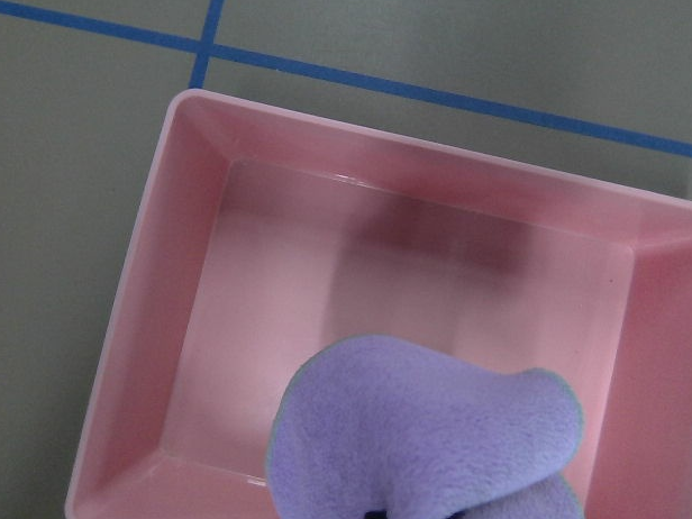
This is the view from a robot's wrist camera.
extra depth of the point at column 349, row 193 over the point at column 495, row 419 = 22.5 centimetres
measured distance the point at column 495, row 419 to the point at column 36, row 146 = 38.5 centimetres
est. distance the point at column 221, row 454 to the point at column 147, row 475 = 5.0 centimetres
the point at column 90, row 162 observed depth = 38.7 centimetres
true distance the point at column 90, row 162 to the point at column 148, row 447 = 21.0 centimetres
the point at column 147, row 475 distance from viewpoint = 34.5 centimetres
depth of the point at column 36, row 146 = 38.8 centimetres
